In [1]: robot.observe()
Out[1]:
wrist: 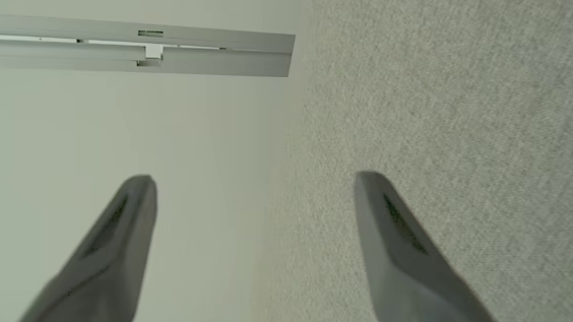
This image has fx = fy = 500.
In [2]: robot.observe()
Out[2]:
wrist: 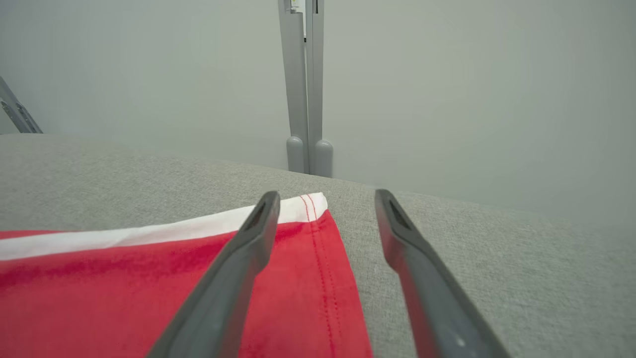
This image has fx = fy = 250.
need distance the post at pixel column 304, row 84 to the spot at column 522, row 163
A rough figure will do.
16 in
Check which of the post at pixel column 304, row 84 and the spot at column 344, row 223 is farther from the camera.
The post at pixel column 304, row 84
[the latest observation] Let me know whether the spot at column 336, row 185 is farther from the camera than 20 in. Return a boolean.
False
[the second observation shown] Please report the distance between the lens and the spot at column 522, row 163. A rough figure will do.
17 in
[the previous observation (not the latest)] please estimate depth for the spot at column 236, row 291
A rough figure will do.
42 in
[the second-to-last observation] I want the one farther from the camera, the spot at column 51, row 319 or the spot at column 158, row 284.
The spot at column 158, row 284
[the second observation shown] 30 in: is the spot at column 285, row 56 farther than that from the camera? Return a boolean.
False
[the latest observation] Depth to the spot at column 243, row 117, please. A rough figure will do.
21 in
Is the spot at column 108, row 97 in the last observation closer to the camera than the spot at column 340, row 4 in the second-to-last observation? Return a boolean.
False
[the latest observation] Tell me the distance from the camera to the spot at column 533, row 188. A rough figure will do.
17 in
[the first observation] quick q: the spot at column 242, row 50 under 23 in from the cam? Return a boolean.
False
